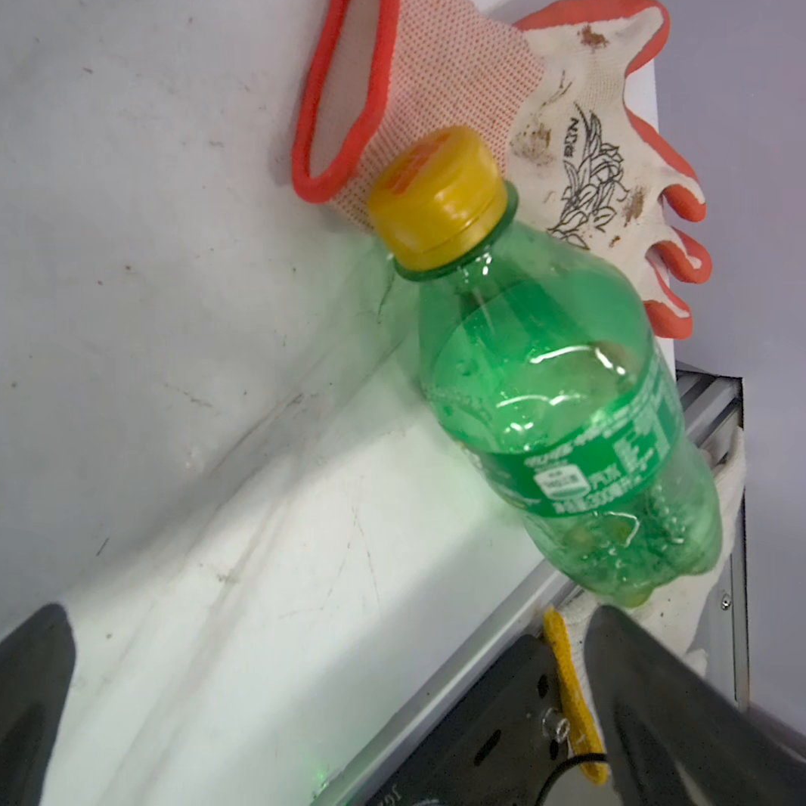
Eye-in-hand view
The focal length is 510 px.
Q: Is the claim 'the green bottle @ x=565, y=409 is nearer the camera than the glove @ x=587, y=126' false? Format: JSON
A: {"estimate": "no"}
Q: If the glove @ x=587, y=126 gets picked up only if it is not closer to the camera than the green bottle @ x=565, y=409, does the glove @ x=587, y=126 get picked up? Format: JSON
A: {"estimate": "yes"}
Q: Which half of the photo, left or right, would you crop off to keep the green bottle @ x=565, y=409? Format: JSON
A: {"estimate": "left"}
